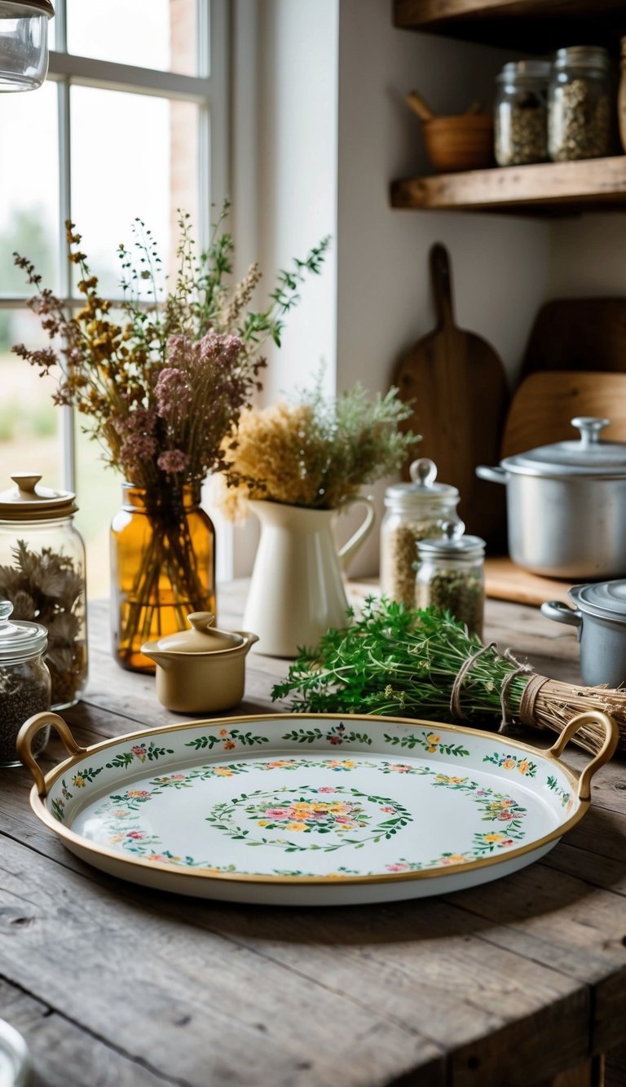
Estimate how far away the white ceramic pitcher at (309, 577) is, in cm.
142.9
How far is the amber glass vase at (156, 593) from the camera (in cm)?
133.4
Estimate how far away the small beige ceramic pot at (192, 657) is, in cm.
120.0
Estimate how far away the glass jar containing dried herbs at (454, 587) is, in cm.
137.4
